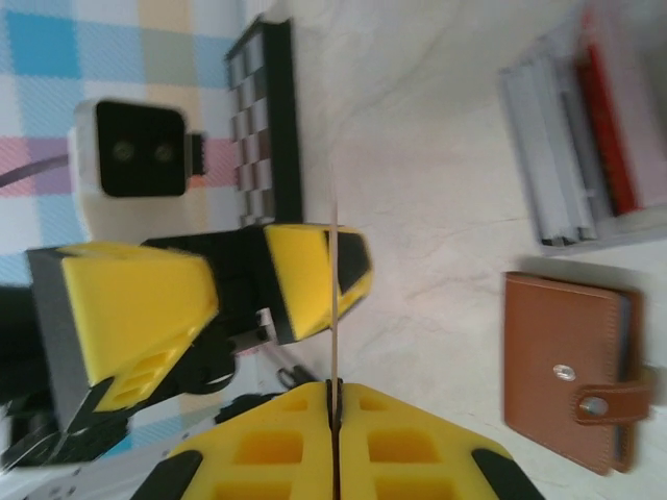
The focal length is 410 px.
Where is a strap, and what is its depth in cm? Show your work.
Location: (617, 403)
Edge pixels: (573, 414), (653, 391)
Size in pixels = √((653 - 573)² + (414 - 391)²) = 83 px
True size ≈ 4.1 cm
Depth = focal length × true size / size in pixels = 410 × 4.1 / 83 = 20.3 cm
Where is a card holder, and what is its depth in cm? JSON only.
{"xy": [591, 369], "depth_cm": 22.3}
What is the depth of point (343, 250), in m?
0.164
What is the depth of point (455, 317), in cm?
33.4
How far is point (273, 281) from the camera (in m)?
0.200
